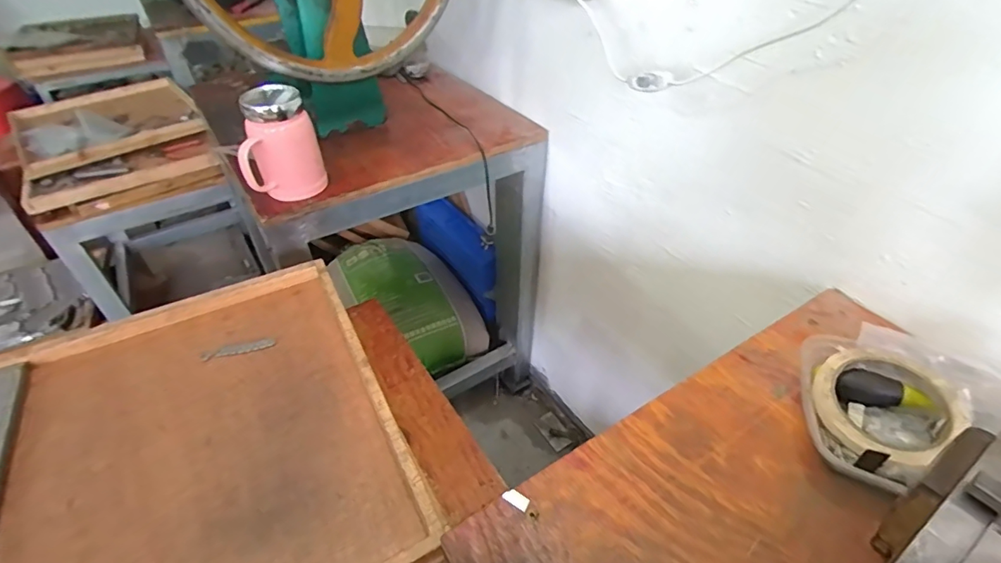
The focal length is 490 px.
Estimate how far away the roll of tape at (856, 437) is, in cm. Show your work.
Edge pixels: (822, 362), (943, 449)
Actual span ≈ 12.1 cm
Span in the image = sqrt((943 - 822)^2 + (449 - 362)^2) = 149 px
Distance from the camera = focal length * actual span / span in the image = 490 * 12.1 / 149 = 39.8 cm
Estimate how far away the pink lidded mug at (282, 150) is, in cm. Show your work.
Edge pixels: (282, 84), (282, 201)
Actual span ≈ 16.1 cm
Span in the image = 201 - 84 = 117 px
Distance from the camera = focal length * actual span / span in the image = 490 * 16.1 / 117 = 67.4 cm
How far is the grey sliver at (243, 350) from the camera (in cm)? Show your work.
Edge pixels: (200, 356), (276, 341)
Actual span ≈ 8.6 cm
Span in the image = sqrt((276 - 200)^2 + (356 - 341)^2) = 77 px
Distance from the camera = focal length * actual span / span in the image = 490 * 8.6 / 77 = 54.7 cm
